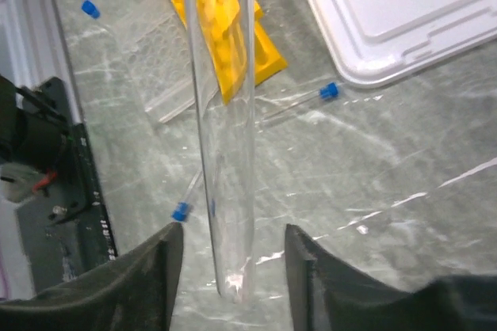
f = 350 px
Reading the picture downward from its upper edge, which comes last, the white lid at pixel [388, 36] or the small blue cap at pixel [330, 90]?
the small blue cap

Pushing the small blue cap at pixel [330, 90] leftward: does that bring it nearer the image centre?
yes

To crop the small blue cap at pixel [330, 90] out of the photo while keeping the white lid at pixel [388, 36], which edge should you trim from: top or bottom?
bottom

